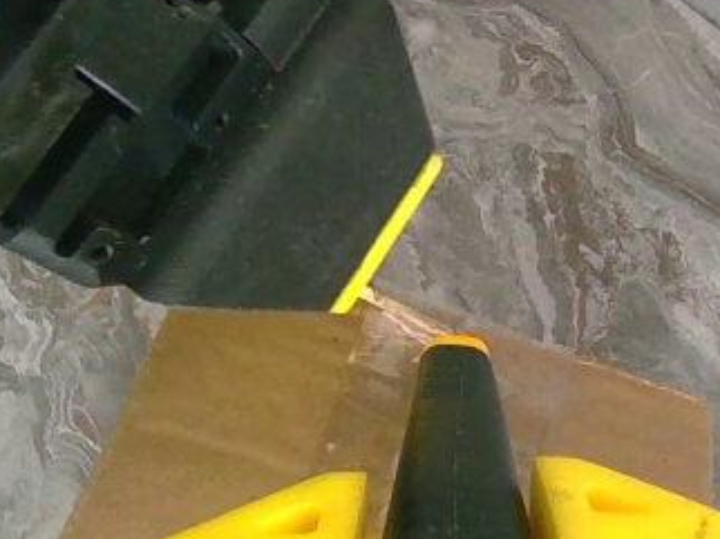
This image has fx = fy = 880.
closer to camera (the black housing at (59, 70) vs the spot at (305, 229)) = The black housing at (59, 70)
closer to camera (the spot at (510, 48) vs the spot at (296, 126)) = The spot at (296, 126)
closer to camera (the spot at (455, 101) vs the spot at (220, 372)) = The spot at (220, 372)
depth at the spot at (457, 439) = 9.9 centimetres
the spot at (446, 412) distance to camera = 10.6 centimetres
